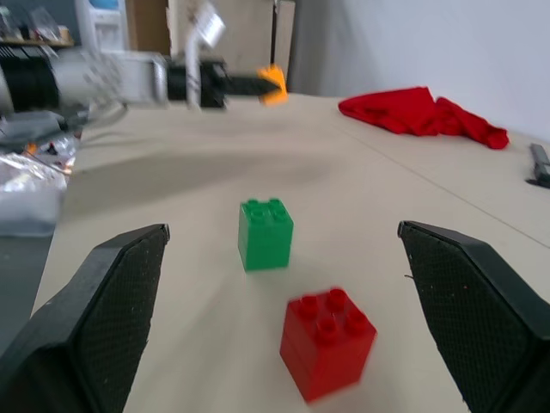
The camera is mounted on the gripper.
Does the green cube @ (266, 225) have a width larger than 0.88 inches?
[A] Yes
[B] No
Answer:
[A]
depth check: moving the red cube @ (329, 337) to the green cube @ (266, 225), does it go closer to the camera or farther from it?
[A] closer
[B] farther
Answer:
[B]
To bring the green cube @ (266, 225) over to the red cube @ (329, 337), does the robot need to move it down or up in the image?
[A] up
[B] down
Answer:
[B]
